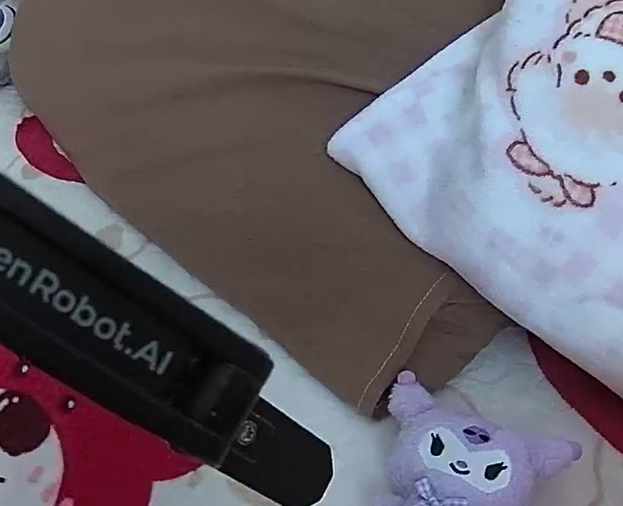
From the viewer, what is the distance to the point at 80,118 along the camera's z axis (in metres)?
0.55

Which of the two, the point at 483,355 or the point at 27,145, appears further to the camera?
the point at 27,145

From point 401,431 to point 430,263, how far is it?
9.8cm

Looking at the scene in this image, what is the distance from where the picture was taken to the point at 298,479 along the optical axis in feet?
0.49

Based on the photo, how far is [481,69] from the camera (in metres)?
0.33

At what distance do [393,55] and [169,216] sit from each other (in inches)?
7.63

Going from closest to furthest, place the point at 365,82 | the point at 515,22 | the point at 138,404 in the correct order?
1. the point at 138,404
2. the point at 515,22
3. the point at 365,82

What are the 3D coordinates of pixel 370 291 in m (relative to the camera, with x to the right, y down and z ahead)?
(0.035, 0.022, 0.368)

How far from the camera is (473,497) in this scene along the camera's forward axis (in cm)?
28.0

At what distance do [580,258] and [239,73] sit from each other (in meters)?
0.27

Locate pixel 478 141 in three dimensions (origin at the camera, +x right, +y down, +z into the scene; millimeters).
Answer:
(86, -60, 321)

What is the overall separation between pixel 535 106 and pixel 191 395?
0.854 feet

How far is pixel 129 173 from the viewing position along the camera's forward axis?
0.49 metres

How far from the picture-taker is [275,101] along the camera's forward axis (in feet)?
1.38

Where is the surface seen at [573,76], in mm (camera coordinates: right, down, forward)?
(128, -94, 294)

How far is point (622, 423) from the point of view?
0.34 metres

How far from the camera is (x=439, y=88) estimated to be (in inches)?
14.35

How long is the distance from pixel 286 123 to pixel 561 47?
183 millimetres

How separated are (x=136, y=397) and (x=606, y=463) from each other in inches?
12.44

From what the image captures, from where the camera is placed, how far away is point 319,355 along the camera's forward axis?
37.7 cm

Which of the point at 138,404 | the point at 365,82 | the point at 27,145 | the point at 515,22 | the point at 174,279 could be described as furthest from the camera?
the point at 27,145

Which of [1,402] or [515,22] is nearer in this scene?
[515,22]

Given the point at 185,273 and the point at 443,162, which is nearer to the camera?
the point at 443,162
